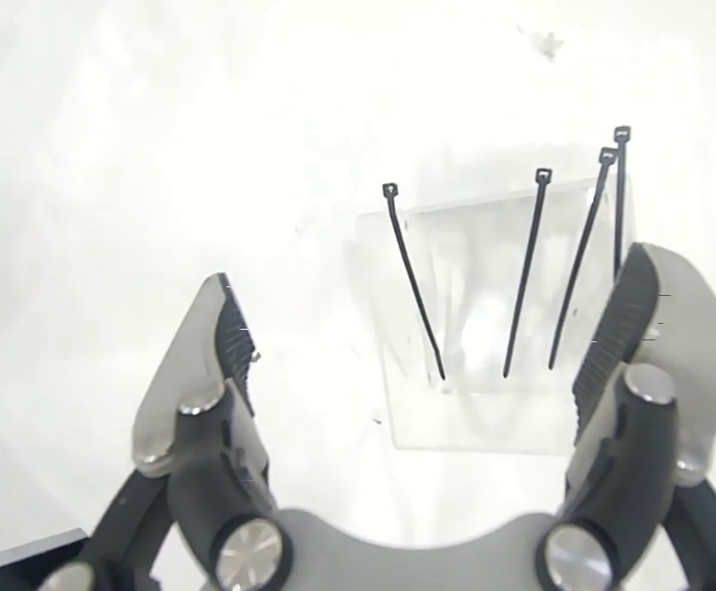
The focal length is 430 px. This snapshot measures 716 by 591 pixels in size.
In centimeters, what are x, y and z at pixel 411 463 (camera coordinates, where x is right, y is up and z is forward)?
(2.8, -8.2, 22.0)

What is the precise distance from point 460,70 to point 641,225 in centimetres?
9.6

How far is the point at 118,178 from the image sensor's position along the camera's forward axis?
0.858 ft

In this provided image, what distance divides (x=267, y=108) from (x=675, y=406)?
204 millimetres

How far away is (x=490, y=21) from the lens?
6.18 inches

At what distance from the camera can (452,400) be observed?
20.3 centimetres

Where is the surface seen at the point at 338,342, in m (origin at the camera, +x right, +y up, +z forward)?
(-0.007, -0.022, 0.223)

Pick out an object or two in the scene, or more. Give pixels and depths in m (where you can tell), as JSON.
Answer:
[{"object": "white desk", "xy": [51, 67], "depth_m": 0.262}, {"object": "clear rectangular sheet", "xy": [480, 422]}]

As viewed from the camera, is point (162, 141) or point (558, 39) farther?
point (162, 141)

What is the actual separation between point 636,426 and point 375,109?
0.163 metres

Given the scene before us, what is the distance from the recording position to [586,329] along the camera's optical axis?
16.9cm

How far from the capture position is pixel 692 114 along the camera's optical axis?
5.30 inches

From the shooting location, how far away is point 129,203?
0.861ft

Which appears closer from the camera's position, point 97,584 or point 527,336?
point 97,584

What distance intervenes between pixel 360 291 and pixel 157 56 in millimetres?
163

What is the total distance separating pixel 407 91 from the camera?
7.01 inches

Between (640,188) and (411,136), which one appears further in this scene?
(411,136)

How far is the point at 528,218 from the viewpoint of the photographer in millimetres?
168
